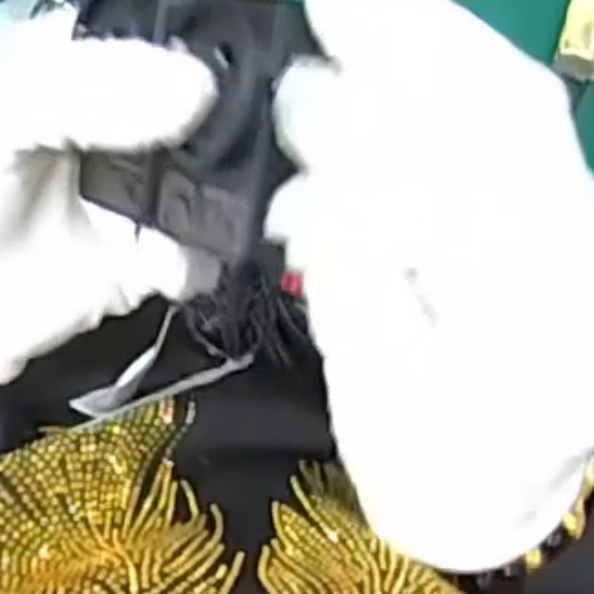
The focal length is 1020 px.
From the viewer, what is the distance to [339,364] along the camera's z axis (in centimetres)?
22.8

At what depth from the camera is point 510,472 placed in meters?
0.239

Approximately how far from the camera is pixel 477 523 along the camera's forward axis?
0.251m

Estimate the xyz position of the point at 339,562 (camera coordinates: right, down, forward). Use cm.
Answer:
(1.0, 6.2, 24.9)

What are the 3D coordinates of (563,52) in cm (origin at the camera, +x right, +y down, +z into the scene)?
(13.8, -12.6, 51.0)

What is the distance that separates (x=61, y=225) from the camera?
0.268m

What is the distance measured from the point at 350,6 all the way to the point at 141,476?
144 mm

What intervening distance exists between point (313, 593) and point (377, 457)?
0.033 meters

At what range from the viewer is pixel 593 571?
0.275 metres

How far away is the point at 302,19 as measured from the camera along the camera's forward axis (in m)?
0.205

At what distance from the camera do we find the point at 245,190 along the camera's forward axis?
0.700ft

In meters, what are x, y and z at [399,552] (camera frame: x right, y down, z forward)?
(0.025, 0.062, 0.259)

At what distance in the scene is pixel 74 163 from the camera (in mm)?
269

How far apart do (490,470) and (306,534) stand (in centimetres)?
5.1

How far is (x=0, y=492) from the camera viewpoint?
0.258m
